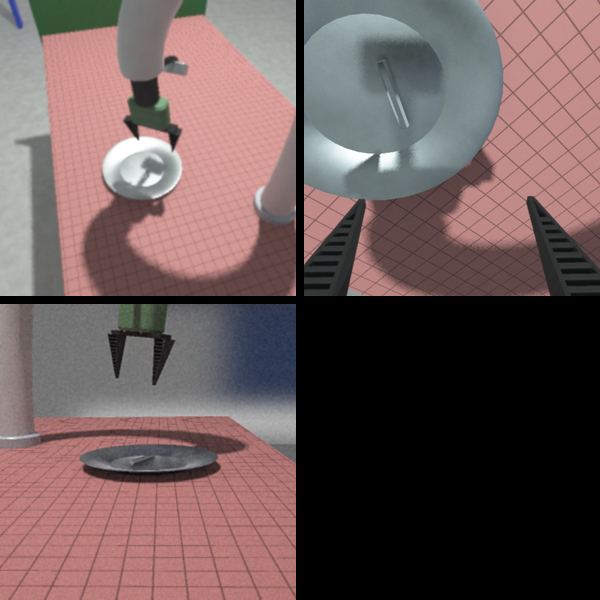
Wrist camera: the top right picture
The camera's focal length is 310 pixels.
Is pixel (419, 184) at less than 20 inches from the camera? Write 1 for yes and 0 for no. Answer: 1
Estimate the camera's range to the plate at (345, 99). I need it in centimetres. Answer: ~22.8 centimetres
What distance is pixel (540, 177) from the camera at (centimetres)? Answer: ~30.3 centimetres
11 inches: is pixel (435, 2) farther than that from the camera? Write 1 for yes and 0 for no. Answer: 0
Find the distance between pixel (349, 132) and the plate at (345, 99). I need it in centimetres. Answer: ~2.8 centimetres
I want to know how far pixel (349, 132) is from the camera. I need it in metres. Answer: ~0.243 metres
